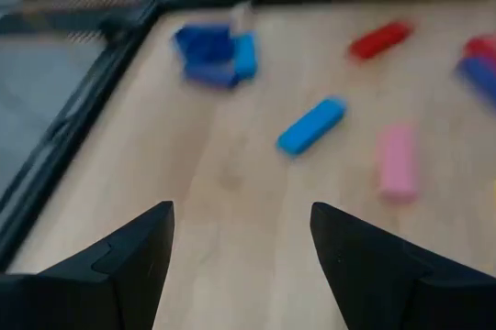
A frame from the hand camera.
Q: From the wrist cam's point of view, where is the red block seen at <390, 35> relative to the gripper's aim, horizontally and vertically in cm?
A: Adjust 19.6 centimeters right and 8.4 centimeters up.
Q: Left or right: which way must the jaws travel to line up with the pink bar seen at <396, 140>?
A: The answer is right.
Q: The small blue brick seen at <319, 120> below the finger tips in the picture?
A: No.
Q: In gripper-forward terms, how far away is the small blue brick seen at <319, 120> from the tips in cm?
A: Roughly 20.0 centimeters ahead of the tips.
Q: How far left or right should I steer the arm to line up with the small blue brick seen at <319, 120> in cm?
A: 9.2 centimeters right to line up with the small blue brick seen at <319, 120>.
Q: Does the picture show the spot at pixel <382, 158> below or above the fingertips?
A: In the picture, the spot at pixel <382, 158> is above the fingertips.
